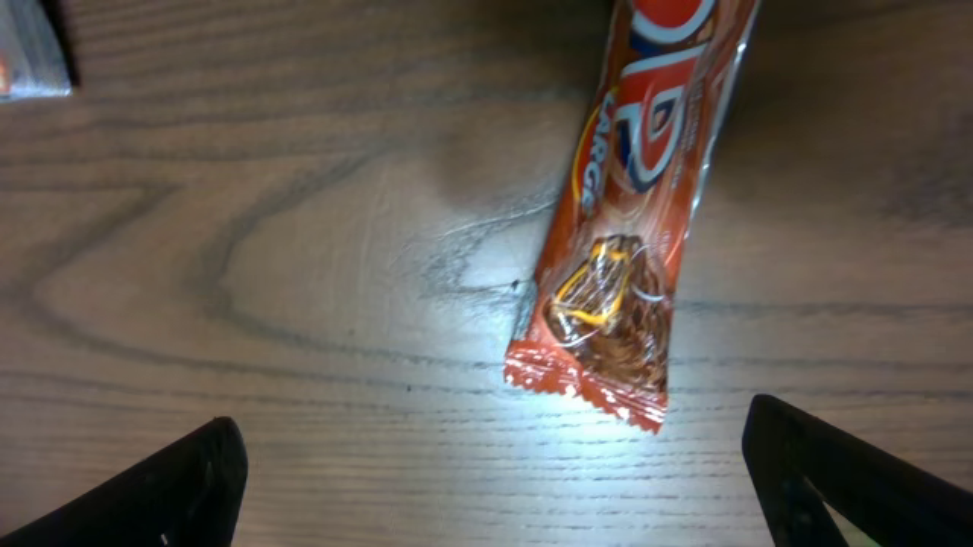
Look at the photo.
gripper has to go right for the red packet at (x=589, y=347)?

Yes.

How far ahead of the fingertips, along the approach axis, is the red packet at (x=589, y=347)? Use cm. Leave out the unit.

4.8

